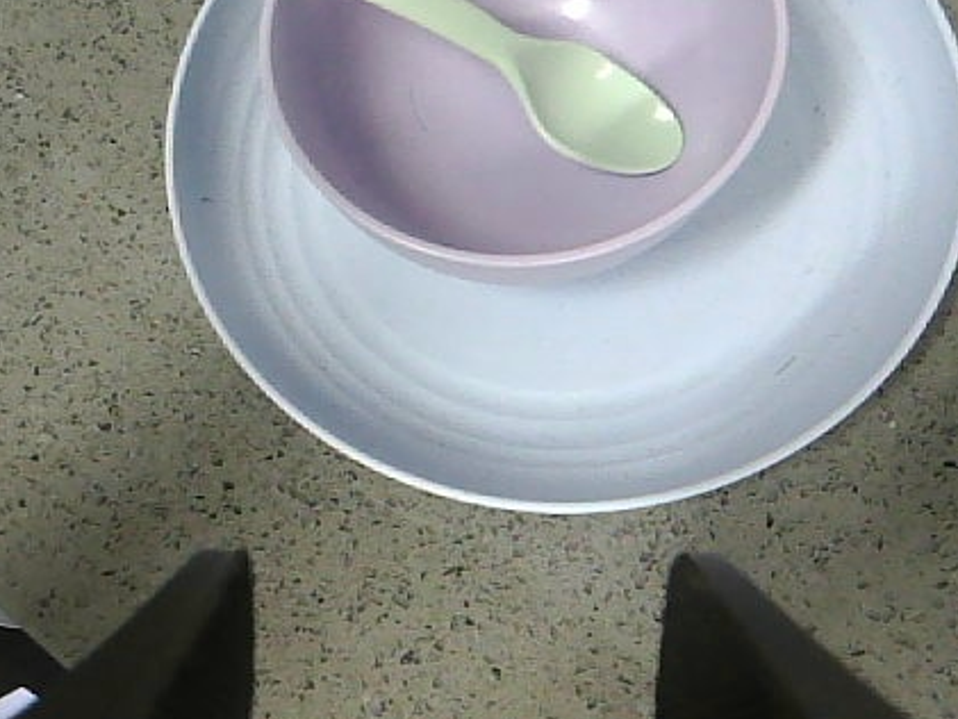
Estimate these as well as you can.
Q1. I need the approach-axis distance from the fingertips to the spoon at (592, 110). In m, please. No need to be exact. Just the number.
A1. 0.22

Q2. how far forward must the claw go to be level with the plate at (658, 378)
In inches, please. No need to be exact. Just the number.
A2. 7

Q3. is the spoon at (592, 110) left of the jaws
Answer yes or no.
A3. No

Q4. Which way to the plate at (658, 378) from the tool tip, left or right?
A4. right

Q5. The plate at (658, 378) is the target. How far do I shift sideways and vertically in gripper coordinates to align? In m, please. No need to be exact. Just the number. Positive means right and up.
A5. [0.06, -0.05]

